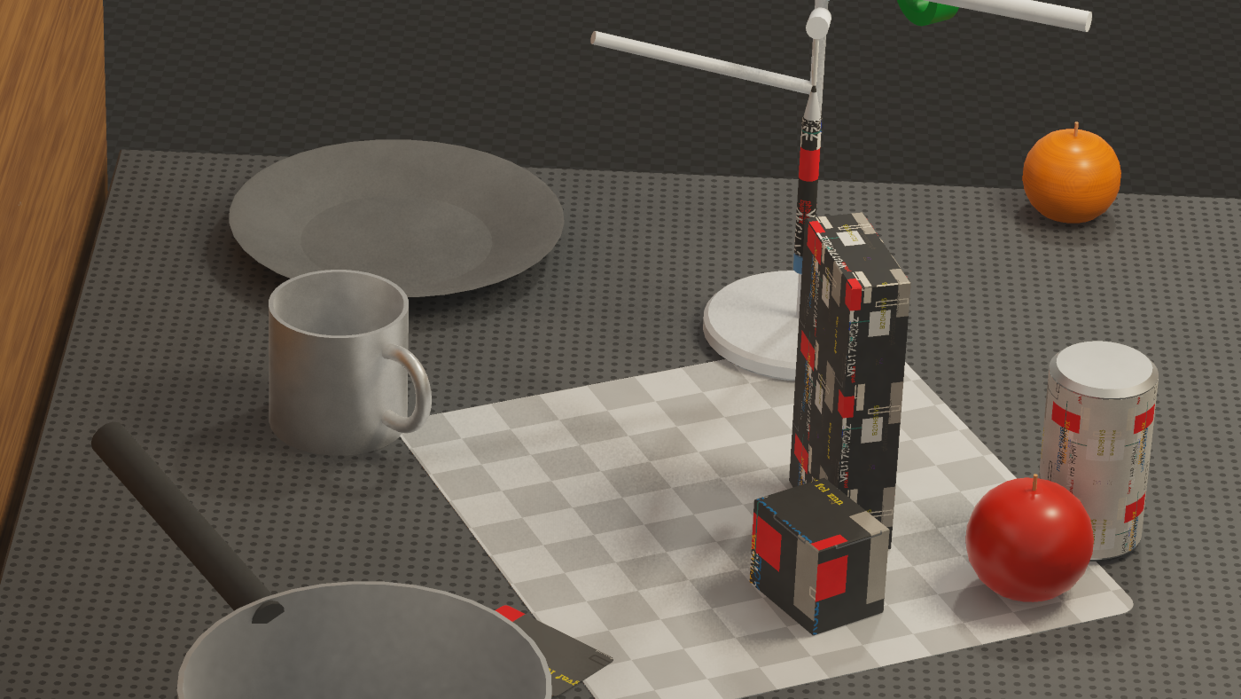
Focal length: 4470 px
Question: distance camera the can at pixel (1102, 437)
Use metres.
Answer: About 2.68 m

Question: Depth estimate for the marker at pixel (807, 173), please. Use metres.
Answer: About 2.72 m

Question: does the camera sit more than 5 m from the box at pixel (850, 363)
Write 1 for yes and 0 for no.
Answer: 0

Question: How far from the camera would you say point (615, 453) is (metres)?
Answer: About 2.82 m

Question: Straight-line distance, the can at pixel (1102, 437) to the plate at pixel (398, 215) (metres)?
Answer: About 0.61 m

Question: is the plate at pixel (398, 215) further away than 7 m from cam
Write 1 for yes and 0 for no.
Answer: 0

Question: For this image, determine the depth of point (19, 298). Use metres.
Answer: About 2.78 m

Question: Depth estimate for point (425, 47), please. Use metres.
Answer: About 5.09 m

